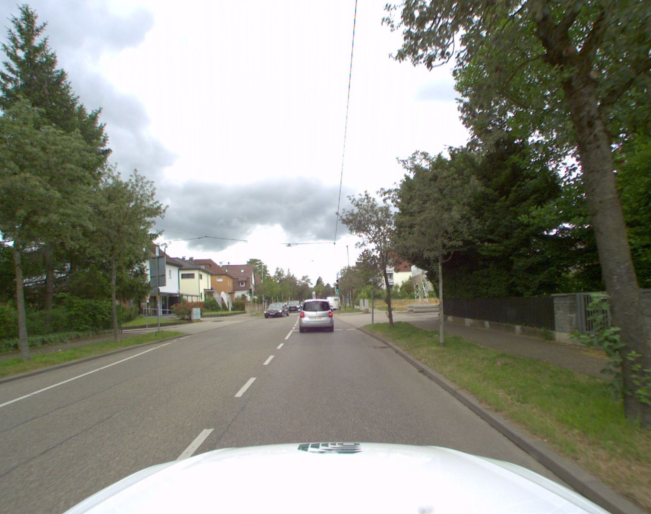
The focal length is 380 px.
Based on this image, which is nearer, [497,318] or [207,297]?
[497,318]

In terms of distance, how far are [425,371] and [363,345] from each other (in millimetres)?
4741

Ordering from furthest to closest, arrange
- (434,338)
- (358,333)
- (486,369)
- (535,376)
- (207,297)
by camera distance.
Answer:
(207,297), (358,333), (434,338), (486,369), (535,376)

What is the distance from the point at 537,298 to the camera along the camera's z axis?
35.5ft

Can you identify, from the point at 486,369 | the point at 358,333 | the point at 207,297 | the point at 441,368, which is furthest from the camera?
the point at 207,297

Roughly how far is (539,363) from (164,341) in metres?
14.8

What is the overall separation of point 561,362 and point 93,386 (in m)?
8.79

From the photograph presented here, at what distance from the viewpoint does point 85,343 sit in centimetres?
1568

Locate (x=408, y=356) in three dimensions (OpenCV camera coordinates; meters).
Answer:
(2.08, 2.49, 9.37)

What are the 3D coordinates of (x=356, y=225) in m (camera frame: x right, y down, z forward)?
(1.35, -1.29, 16.63)

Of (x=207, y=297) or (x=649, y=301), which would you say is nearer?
(x=649, y=301)

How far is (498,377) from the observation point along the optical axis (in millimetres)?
5887

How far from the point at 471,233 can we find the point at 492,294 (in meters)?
2.58

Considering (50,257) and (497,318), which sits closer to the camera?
(497,318)

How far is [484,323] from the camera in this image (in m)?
14.4

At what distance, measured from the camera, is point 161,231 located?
70.7ft

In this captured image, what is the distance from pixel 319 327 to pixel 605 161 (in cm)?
1493

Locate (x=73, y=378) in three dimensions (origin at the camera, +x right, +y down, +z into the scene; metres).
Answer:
(-5.60, 2.67, 8.21)

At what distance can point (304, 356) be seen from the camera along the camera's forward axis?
10.0 meters

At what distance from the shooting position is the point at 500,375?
605cm

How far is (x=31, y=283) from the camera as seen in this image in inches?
691

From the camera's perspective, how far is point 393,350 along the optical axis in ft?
36.0

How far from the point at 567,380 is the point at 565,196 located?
20.4 ft
